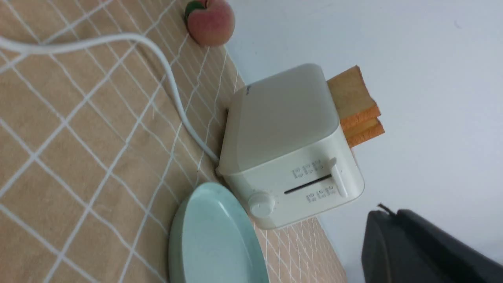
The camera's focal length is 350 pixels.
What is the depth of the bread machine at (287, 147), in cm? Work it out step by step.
Physical span ≈ 15.9 cm
Endpoints: (217, 174), (341, 127)
Span in pixels = sqrt((341 - 217)^2 + (174 - 127)^2) = 133 px
Depth = focal length * physical span / span in pixels = 350 * 15.9 / 133 = 41.8 cm
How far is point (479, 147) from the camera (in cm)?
85.3
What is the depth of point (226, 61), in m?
0.726
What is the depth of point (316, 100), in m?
0.467
